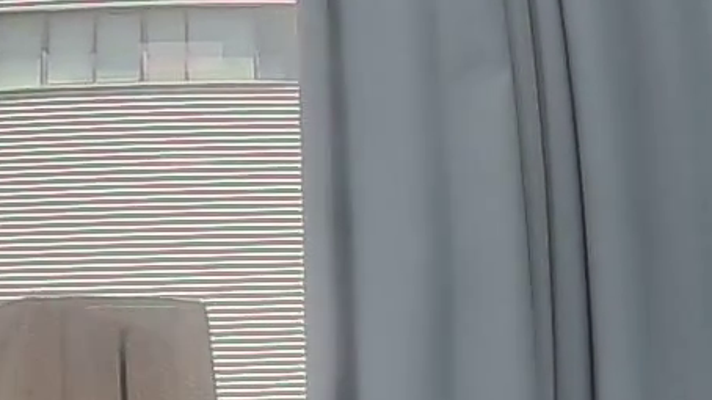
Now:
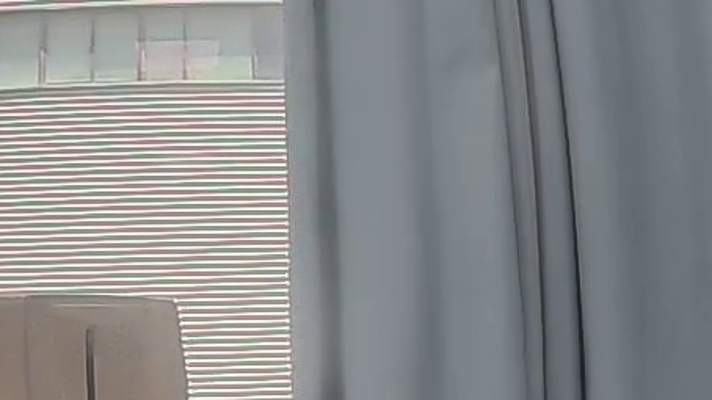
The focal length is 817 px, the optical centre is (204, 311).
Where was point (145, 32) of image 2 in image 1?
[147, 33]
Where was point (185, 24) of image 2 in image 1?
[187, 25]
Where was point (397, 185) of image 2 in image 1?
[410, 187]
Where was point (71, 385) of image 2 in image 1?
[105, 384]
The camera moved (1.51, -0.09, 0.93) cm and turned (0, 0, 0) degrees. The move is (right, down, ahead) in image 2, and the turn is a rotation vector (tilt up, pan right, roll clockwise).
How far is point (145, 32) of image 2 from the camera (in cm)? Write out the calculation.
Match in image 1: (147, 33)
Lens distortion: too large to triangulate
Estimated depth: about 107.0 cm
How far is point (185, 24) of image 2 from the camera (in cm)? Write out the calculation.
Match in image 1: (187, 25)
Lens distortion: too large to triangulate
Estimated depth: about 107.0 cm
